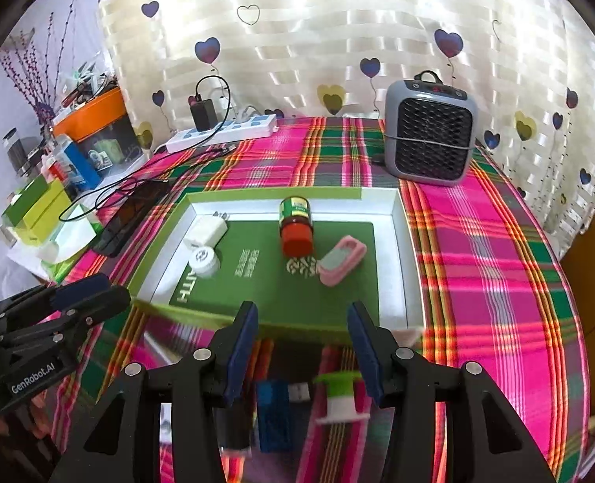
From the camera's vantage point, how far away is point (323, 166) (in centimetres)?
32.8

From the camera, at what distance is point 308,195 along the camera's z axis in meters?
0.244

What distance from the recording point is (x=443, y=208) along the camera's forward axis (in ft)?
0.808

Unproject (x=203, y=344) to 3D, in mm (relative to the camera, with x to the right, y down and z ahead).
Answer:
(-76, 83, 173)

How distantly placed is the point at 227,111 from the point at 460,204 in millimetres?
496

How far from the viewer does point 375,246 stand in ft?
0.719

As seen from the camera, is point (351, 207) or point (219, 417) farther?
point (351, 207)

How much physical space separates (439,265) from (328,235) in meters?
0.112

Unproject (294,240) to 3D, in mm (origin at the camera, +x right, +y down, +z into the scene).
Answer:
(-2, -1, 202)

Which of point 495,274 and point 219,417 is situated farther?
point 495,274

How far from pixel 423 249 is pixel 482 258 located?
68 mm

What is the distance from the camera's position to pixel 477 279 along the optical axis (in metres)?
0.176

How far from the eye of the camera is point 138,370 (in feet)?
0.200

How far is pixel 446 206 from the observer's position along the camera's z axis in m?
0.249

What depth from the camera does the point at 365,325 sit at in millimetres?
93

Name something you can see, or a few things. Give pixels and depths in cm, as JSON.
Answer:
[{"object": "grey heater", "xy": [430, 127], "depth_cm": 22.3}, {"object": "red lid", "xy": [295, 227], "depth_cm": 20.7}, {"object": "blue block", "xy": [273, 409], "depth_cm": 12.4}]

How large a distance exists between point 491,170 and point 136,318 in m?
0.544
